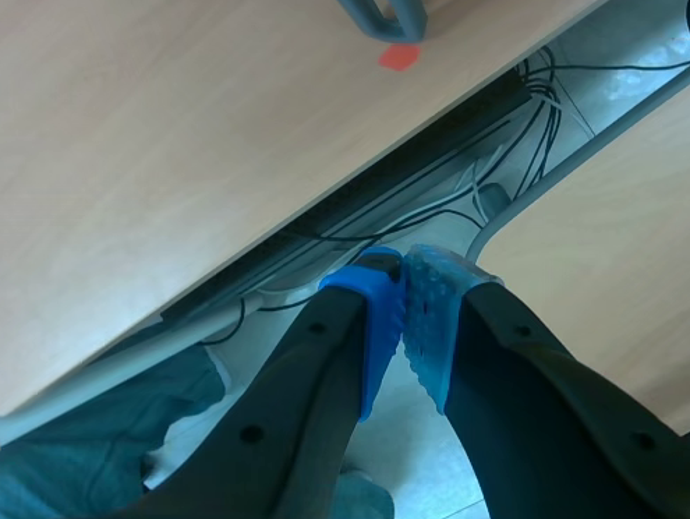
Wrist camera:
Input: Let me know the depth of the point at 365,427. [centimetres]
Output: Roughly 117.2cm from the viewpoint.
Input: Let me know the depth of the point at 516,416. [centimetres]
Output: Roughly 8.6cm from the viewpoint.
Input: Let me know the depth of the point at 152,133. [centimetres]
Output: Roughly 43.6cm from the viewpoint.
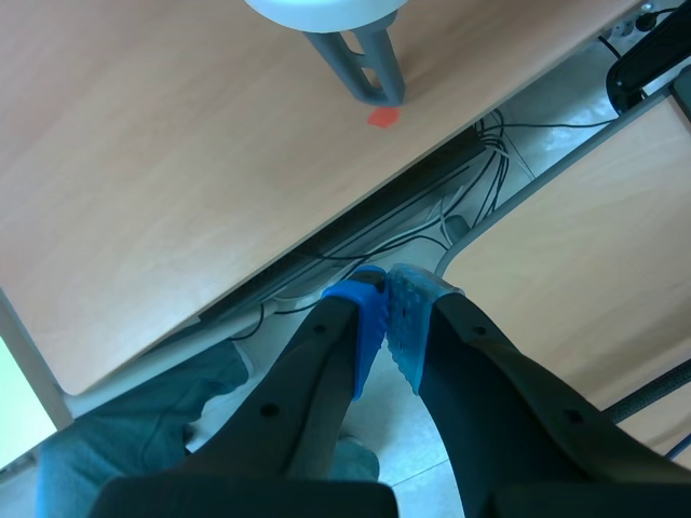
Input: Let me know the depth of the table leg at 362,56. [centimetres]
Output: Roughly 26.7cm from the viewpoint.
Input: Let me know the depth of the point at 41,135. [centimetres]
Output: Roughly 47.2cm from the viewpoint.
Input: Let me know the depth of the point at 41,55. [centimetres]
Output: Roughly 46.1cm from the viewpoint.
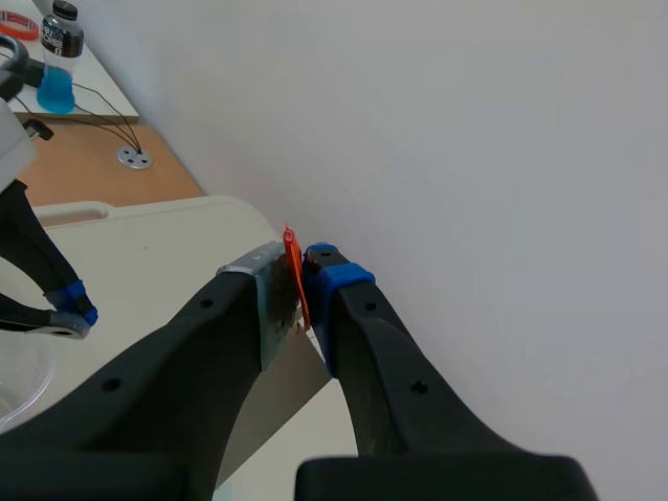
Input: Let me know the depth of the orange handle at 292,259. [centimetres]
Output: Roughly 12.4cm from the viewpoint.
Input: Let me know the depth of the point at 56,20. [centimetres]
Output: Roughly 77.4cm from the viewpoint.
Input: Let me know the depth of the point at 515,164. [centimetres]
Output: Roughly 53.1cm from the viewpoint.
